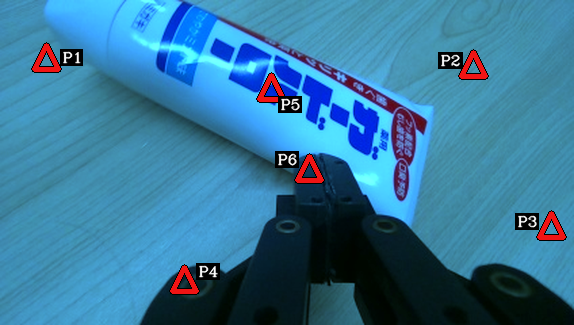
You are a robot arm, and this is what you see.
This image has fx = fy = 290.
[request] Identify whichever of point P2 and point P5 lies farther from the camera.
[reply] point P2
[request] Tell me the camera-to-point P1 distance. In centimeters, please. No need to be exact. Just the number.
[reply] 14
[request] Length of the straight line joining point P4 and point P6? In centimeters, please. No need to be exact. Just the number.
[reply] 4
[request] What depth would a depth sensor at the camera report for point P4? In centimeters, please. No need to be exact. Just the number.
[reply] 6
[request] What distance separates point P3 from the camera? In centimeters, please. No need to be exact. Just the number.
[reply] 13
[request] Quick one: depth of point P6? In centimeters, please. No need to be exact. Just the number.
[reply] 9
